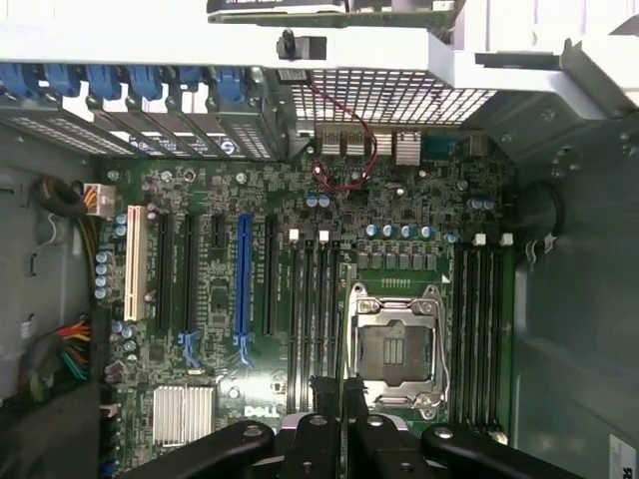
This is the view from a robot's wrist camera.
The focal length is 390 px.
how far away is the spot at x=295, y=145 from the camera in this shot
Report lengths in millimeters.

303 millimeters

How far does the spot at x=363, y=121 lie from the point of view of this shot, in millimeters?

263 millimeters

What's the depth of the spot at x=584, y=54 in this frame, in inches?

6.2 inches

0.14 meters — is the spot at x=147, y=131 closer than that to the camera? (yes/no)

no

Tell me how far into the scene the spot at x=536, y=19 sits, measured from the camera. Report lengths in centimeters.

32.4 centimeters

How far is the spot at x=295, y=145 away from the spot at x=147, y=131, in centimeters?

11.0 centimeters

